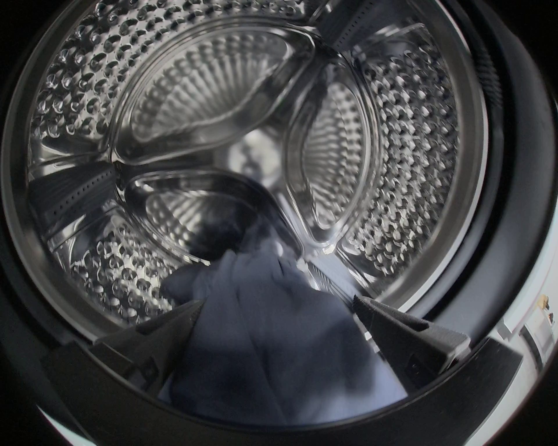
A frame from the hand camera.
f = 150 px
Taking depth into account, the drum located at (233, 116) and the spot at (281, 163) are 9.8 cm apart.
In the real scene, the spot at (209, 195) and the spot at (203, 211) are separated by 3.0 cm, point to point.
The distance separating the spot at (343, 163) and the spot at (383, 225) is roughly 14.2 cm.
